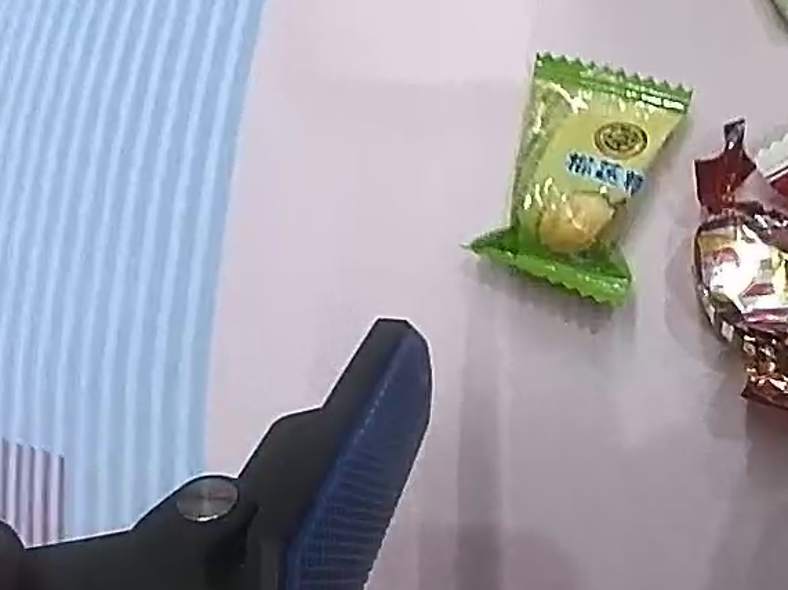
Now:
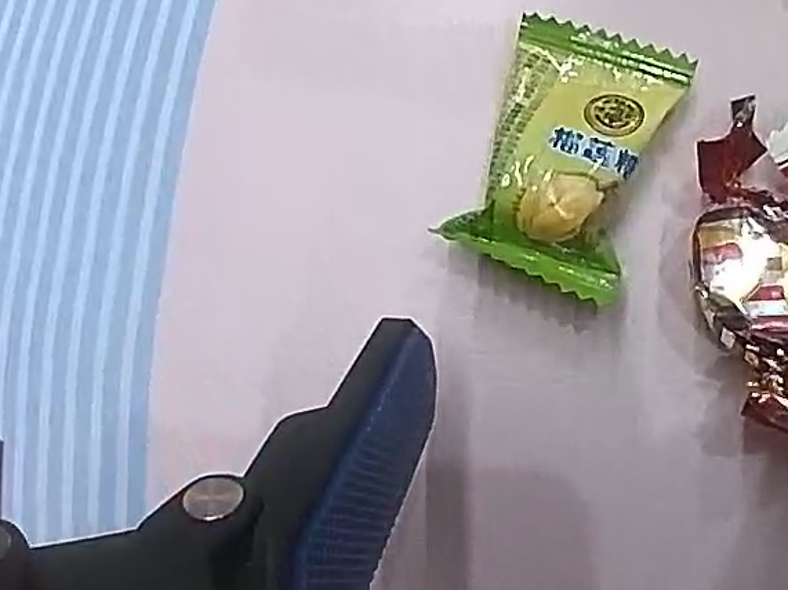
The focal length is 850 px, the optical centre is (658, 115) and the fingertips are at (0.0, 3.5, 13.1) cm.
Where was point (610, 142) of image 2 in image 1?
[618, 164]
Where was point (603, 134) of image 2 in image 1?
[612, 157]
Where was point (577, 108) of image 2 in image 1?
[588, 135]
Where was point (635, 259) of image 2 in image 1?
[643, 266]
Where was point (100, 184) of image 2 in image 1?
[152, 217]
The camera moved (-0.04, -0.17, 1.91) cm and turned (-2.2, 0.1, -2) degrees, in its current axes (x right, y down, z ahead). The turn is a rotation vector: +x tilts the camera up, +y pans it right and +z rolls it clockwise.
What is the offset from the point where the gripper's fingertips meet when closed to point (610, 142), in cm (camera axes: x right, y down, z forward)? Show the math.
Same point in image 1: (618, 164)
Lens distortion: small
With the camera's turn undone = (618, 164) rotated by (2.2, -0.1, 2) degrees = (615, 130)
Shift in y = 130 − 142 = -12 px
Pixels from centre = 130 − 115 = 15 px
Depth = (focal length × move down − pixels from centre × move ahead) / shift = (850 × (-0.17) − 15 × 1.91) / (-12) = (-144.5 − 28.65) / (-12) = -173.15 / (-12) = 14.4 cm
Right of the camera = (x − centre x) × depth / focal length = (610 − 658) × 14.4 / 850 = -0.8 cm
Down from the camera = (y − centre y) × depth / focal length = (142 − 115) × 14.4 / 850 = 0.5 cm
From the fingertips = (right, down, depth) − fingertips = (-0.8, 0.5, 14.4) − (0.0, 3.5, 13.1) = (-0.8, -3.0, 1.3) cm
Would closing now pinch that exact spot? no
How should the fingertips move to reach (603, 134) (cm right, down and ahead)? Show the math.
Same point in image 1: (612, 157)
Lens distortion: small
With the camera's turn undone = (612, 157) rotated by (2.2, -0.1, 2) degrees = (610, 123)
Shift in y = 123 − 134 = -11 px
Pixels from centre = 123 − 115 = 8 px
Depth = (focal length × move down − pixels from centre × move ahead) / shift = (850 × (-0.17) − 8 × 1.91) / (-11) = (-144.5 − 15.28) / (-11) = -159.78 / (-11) = 14.5 cm
Right of the camera = (x − centre x) × depth / focal length = (603 − 658) × 14.5 / 850 = -0.9 cm
Down from the camera = (y − centre y) × depth / focal length = (134 − 115) × 14.5 / 850 = 0.3 cm
From the fingertips = (right, down, depth) − fingertips = (-0.9, 0.3, 14.5) − (0.0, 3.5, 13.1) = (-0.9, -3.2, 1.4) cm
Would closing now pinch that exact spot? no
